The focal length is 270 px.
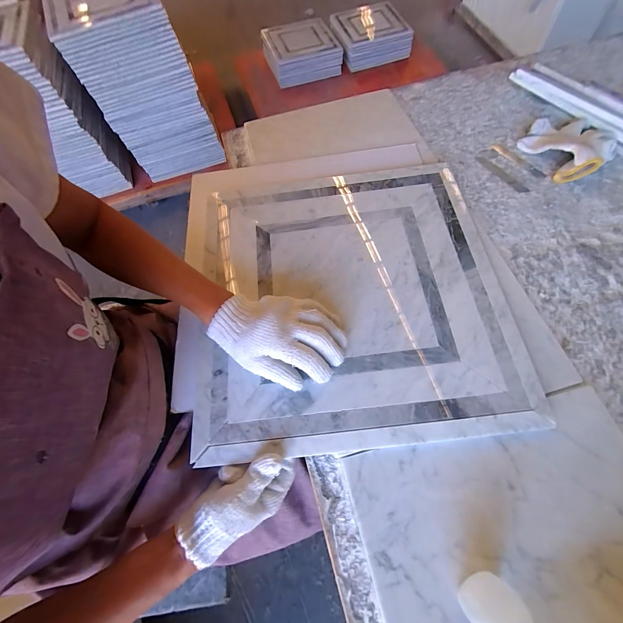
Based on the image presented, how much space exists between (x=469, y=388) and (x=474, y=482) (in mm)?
96

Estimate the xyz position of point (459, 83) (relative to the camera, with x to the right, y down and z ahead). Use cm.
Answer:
(30.2, -46.6, 55.9)

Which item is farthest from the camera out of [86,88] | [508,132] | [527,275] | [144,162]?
[144,162]

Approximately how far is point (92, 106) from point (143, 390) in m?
1.404

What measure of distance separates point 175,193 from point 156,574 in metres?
1.572

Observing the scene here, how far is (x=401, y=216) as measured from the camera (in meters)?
0.410

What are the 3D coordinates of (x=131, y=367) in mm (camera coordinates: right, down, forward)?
(-204, 63, 311)

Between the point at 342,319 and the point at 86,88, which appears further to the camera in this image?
the point at 86,88

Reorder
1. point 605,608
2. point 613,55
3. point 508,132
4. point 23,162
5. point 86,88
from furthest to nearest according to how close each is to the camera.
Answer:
1. point 86,88
2. point 613,55
3. point 508,132
4. point 605,608
5. point 23,162

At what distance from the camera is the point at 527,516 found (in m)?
0.276

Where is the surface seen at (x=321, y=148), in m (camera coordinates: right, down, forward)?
(0.018, -0.294, 0.492)

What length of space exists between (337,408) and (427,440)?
0.101 metres

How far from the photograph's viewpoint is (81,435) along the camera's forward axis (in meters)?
0.211

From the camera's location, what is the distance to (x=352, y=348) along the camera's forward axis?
0.336 meters

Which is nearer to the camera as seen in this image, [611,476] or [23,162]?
[23,162]

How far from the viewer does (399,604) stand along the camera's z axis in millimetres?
256

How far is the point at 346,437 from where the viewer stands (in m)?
0.302

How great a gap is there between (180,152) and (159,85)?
261 millimetres

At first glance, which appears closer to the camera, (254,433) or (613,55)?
(254,433)

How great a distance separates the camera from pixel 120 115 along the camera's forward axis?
1.143 metres

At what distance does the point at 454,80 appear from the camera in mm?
562

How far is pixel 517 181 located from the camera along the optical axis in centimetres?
45.1

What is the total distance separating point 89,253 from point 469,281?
0.462 m
